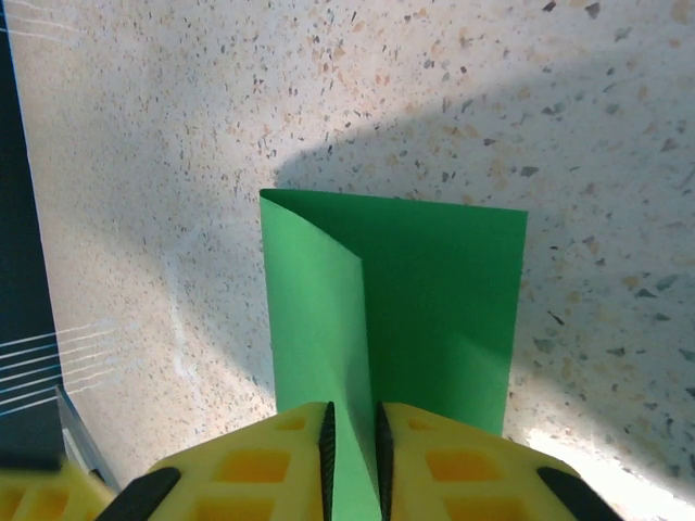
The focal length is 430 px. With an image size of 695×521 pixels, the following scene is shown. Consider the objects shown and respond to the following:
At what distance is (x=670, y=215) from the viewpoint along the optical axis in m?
0.075

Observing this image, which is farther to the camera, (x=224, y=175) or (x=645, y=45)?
(x=224, y=175)

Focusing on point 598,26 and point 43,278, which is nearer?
point 598,26

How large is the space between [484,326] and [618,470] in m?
0.040

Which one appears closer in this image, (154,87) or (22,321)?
(154,87)

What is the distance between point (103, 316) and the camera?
385mm

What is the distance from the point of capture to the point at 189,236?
8.81 inches

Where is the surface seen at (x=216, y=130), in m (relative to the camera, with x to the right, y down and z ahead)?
(-0.058, -0.059, 0.186)

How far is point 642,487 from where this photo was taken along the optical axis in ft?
0.282

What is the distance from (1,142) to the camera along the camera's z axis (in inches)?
22.75

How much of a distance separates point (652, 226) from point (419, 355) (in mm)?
61

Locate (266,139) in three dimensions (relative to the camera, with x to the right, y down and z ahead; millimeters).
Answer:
(-31, -47, 160)

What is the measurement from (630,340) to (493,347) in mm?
29

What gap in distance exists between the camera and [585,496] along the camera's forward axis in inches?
2.19

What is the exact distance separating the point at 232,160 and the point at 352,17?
0.268 feet

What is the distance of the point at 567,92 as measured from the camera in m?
0.084

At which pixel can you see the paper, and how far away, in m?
[434, 303], 0.110 m

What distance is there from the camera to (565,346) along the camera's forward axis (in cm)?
9.3
